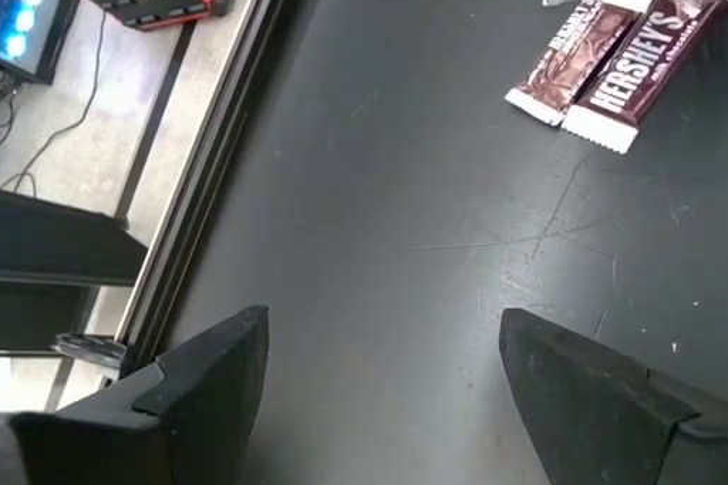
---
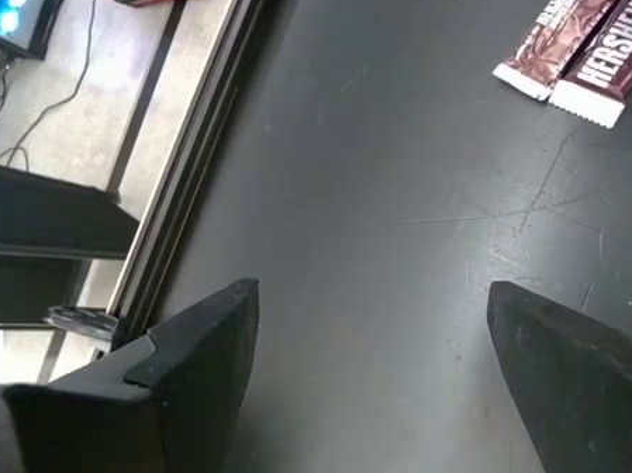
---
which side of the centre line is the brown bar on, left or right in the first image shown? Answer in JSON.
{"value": "right"}

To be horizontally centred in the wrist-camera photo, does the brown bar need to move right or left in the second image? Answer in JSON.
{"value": "left"}

